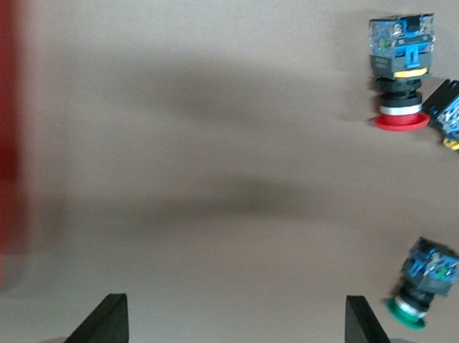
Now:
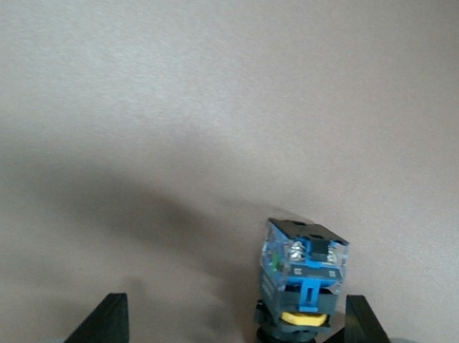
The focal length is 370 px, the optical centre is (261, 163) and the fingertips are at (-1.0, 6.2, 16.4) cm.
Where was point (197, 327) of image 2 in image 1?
[335, 108]
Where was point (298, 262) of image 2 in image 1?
[400, 37]
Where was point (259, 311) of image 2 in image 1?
[379, 81]
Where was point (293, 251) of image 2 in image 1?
[395, 30]
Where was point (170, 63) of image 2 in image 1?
out of view
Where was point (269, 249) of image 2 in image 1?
[375, 40]
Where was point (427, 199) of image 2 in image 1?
out of view
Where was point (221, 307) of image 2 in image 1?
[350, 90]
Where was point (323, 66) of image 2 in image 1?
out of view
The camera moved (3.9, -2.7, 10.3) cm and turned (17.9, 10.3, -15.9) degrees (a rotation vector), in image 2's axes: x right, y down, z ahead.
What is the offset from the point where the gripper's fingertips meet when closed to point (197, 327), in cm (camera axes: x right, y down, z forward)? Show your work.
In image 1: (335, 108)
Lens distortion: small
Corrected for the turn = (335, 108) rotated by (-17.9, -10.3, 15.9) degrees = (264, 236)
Parallax in y = 236 - 327 = -91 px
Pixels from centre = 236 - 163 = 73 px
Depth = (focal length * move down - pixels from centre * move ahead) / parallax = (370 * (-2.7) - 73 * 10.3) / (-91) = (-999 - 751.9) / (-91) = -1750.9 / (-91) = 19.2 cm
Right of the camera = (x - centre x) * depth / focal length = (197 - 261) * 19.2 / 370 = -3.3 cm
Down from the camera = (y - centre y) * depth / focal length = (327 - 163) * 19.2 / 370 = 8.5 cm
From the fingertips = (right, down, depth) - fingertips = (-3.3, 8.5, 19.2) - (-1.0, 6.2, 16.4) = (-2.3, 2.3, 2.8) cm
Between the fingers? no
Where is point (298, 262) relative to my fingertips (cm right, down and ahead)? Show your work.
In image 1: (400, 37)
Lens distortion: small
Corrected for the turn = (400, 37) rotated by (-17.9, -10.3, 15.9) degrees = (336, 189)
Parallax in y = 189 - 262 = -73 px
Pixels from centre = 189 - 163 = 26 px
Depth = (focal length * move down - pixels from centre * move ahead) / parallax = (370 * (-2.7) - 26 * 10.3) / (-73) = (-999 - 267.8) / (-73) = -1266.8 / (-73) = 17.4 cm
Right of the camera = (x - centre x) * depth / focal length = (298 - 261) * 17.4 / 370 = 1.7 cm
Down from the camera = (y - centre y) * depth / focal length = (262 - 163) * 17.4 / 370 = 4.7 cm
From the fingertips = (right, down, depth) - fingertips = (1.7, 4.7, 17.4) - (-1.0, 6.2, 16.4) = (2.7, -1.5, 1.0) cm
Between the fingers? maybe
